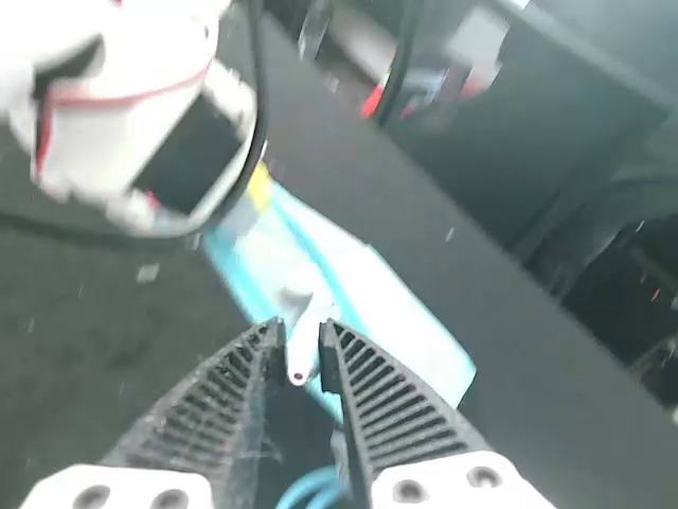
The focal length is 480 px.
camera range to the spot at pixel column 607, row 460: 35.5 centimetres
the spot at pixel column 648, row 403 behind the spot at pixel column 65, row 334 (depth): 17.3 centimetres
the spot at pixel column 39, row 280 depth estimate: 26.7 centimetres
